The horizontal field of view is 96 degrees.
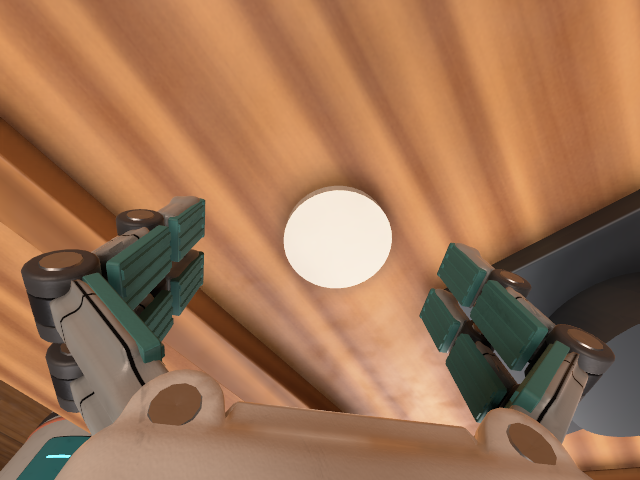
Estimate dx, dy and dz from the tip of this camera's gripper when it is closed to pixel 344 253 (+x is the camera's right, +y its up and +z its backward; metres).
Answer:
(0.016, 0.002, -0.056)

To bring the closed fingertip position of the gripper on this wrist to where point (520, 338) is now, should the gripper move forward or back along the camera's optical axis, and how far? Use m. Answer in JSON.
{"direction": "back", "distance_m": 0.054}

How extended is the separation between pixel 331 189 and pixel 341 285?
0.074 meters

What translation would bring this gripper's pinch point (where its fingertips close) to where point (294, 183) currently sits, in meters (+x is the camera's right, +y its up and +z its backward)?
(-0.019, 0.050, -0.047)

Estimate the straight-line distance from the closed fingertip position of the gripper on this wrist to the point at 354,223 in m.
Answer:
0.056

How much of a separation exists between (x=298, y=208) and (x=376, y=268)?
73 millimetres

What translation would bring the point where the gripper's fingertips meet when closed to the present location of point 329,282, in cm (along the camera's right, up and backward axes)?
(0.6, -2.0, -6.6)

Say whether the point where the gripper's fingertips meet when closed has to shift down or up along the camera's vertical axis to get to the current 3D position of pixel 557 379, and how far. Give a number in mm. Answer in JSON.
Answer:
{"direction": "down", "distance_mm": 22}

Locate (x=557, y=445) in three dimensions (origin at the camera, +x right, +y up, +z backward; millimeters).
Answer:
(43, -38, -52)

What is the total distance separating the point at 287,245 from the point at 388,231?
0.071m

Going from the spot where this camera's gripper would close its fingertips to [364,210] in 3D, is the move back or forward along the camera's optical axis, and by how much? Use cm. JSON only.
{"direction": "forward", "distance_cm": 4.3}

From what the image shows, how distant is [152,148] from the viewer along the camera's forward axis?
0.185 m

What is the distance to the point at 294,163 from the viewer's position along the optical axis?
0.622 ft

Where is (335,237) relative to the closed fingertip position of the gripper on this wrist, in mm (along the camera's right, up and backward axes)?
(9, 14, -51)

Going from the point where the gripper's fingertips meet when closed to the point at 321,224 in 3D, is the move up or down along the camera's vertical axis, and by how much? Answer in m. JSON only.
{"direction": "up", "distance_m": 0.022}

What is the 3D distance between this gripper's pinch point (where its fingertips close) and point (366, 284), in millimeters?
93

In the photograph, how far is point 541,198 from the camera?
0.201 meters

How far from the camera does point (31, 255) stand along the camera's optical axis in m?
0.216

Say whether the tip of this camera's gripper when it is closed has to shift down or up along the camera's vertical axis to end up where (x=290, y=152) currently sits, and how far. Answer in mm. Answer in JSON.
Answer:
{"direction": "up", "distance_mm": 69}

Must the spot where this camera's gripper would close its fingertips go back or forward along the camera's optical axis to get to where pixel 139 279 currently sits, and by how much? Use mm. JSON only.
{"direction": "back", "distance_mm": 61}
